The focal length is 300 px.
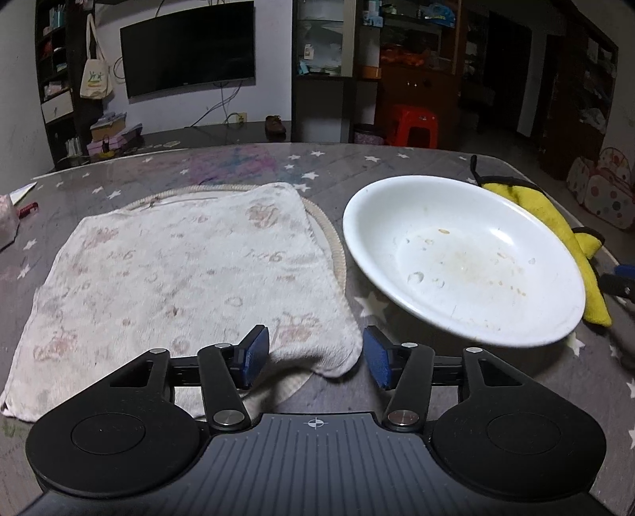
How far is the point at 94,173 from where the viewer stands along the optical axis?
1.437 ft

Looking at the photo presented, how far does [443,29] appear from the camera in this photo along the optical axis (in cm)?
178.4

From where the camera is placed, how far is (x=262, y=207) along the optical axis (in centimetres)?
32.6

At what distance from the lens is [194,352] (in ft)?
0.595

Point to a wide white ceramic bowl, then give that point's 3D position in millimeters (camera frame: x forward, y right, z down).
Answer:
(462, 258), at (257, 139, -2)

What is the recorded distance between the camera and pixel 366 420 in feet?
0.200

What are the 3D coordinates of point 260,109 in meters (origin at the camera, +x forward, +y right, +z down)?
(2.033, -0.419, -1.154)

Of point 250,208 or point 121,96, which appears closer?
point 250,208

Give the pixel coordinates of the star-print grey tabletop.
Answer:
(357, 162)

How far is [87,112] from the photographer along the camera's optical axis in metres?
1.590

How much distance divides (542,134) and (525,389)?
14.650ft

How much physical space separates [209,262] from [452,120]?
2535 millimetres

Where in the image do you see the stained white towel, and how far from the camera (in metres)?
[178,278], 0.236 metres

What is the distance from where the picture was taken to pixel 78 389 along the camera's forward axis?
0.458 ft

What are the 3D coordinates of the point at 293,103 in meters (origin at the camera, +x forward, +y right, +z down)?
(1.674, -0.142, -0.985)

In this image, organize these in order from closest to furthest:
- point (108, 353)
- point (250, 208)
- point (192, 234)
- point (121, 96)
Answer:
point (108, 353) < point (192, 234) < point (250, 208) < point (121, 96)

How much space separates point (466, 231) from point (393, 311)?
148mm

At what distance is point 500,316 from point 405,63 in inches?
95.15

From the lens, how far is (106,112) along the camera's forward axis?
5.867ft

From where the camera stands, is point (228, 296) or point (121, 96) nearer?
point (228, 296)
